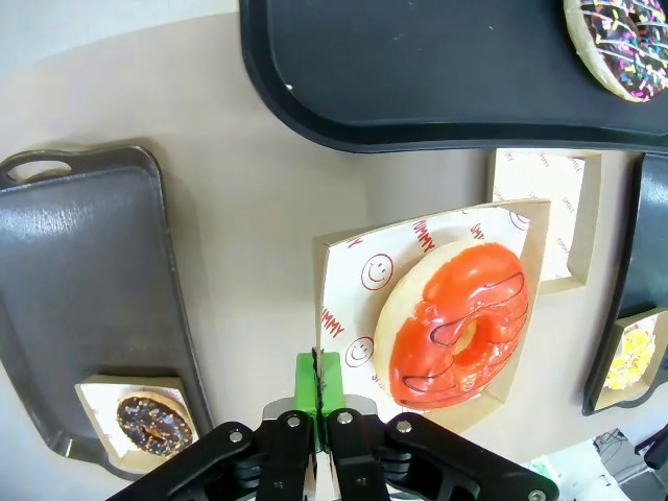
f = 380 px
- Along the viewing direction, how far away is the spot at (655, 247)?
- roughly 36.2cm
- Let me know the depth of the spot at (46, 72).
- roughly 25.2cm
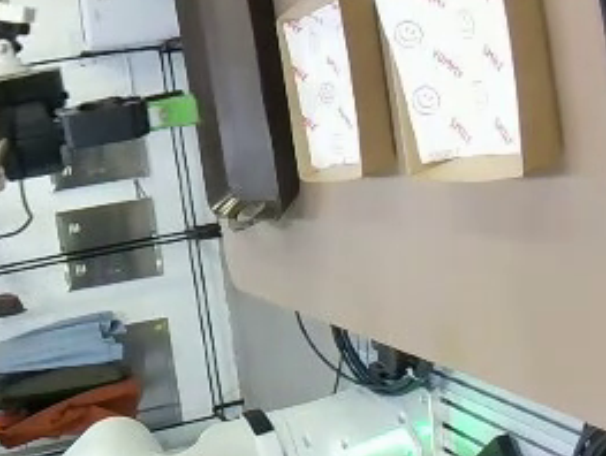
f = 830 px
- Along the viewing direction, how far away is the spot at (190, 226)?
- roughly 442.5cm
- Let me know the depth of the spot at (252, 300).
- roughly 408.8cm
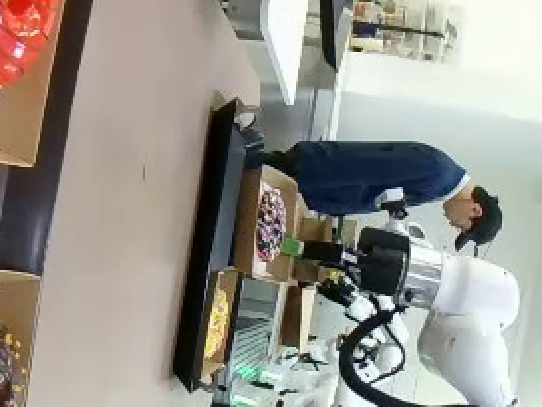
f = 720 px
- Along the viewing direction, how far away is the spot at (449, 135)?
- roughly 465.1cm
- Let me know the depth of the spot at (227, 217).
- roughly 95.3cm
